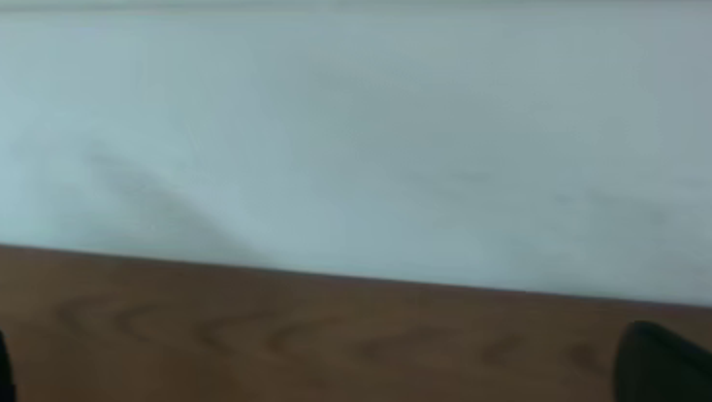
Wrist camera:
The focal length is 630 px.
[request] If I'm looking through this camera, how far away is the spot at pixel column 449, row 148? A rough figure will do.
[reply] Looks like 27 inches.
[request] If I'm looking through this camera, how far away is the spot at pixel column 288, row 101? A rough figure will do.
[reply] Looks like 27 inches.
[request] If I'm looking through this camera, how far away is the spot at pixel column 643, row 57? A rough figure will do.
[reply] Looks like 23 inches.
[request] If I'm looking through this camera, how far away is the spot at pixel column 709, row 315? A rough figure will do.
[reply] Looks like 28 inches.
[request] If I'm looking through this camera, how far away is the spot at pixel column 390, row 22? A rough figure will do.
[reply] Looks like 24 inches.
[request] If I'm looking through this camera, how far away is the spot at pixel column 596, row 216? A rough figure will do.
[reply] Looks like 27 inches.
